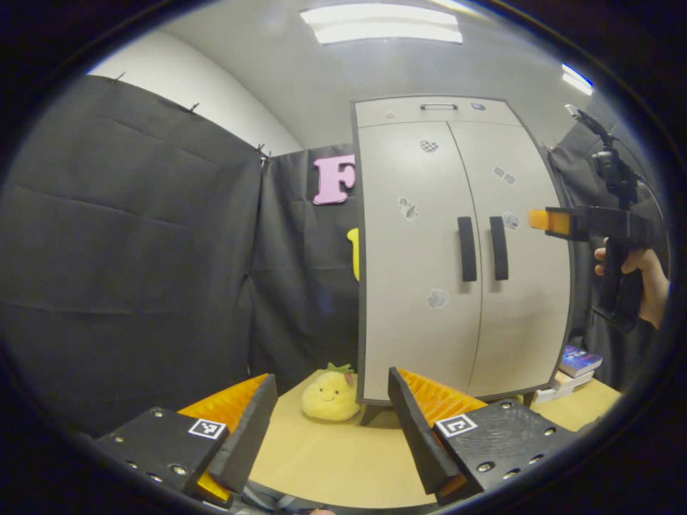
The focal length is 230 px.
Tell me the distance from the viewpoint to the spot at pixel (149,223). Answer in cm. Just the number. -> 62.3
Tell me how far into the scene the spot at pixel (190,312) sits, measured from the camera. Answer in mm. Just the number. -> 767
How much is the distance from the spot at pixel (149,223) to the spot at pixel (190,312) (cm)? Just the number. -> 44.5
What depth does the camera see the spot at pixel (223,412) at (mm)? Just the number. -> 81
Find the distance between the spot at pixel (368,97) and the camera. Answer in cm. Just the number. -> 60.8
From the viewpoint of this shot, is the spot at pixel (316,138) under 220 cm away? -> No.
